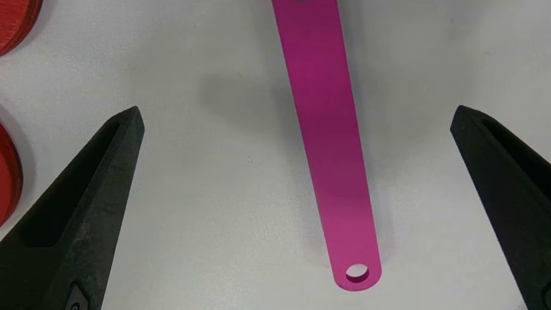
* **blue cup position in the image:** Not in the image
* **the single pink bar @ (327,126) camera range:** 141 millimetres
